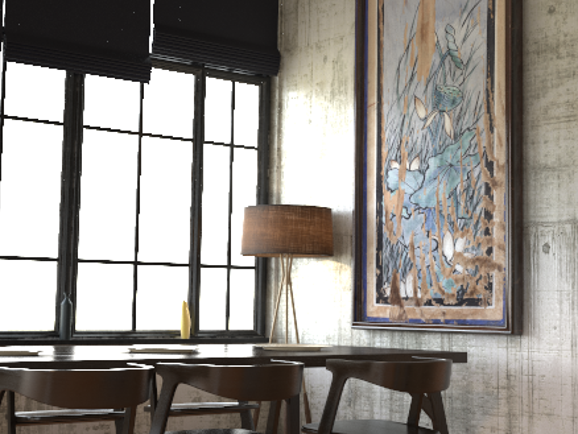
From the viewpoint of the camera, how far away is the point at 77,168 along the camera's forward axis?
9028mm

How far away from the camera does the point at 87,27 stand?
357 inches

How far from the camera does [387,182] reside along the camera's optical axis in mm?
9058

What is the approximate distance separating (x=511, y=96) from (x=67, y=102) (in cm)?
338

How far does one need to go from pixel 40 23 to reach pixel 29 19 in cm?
9

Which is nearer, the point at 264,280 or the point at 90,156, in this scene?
the point at 90,156

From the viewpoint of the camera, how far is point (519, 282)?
799 centimetres

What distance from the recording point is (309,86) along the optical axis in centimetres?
997

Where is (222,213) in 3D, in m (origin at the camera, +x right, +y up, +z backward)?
(-0.56, 0.04, -9.92)

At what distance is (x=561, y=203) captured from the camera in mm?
7818

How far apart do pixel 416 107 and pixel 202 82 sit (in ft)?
6.44

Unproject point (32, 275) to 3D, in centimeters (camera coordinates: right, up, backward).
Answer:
(-190, -43, -879)

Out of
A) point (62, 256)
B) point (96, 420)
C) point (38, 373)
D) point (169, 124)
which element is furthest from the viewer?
point (169, 124)

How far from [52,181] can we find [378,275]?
8.50 ft

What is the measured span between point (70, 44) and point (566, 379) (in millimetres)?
4428

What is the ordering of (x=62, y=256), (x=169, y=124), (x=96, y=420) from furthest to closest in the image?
1. (x=169, y=124)
2. (x=62, y=256)
3. (x=96, y=420)

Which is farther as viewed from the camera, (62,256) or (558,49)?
(62,256)

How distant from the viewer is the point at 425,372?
6.38m

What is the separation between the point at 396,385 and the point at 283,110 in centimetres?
439

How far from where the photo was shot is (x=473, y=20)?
8462mm

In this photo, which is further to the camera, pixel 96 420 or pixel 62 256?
pixel 62 256

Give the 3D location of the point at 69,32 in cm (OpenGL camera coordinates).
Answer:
(-168, 142, -898)

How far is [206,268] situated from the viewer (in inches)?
386
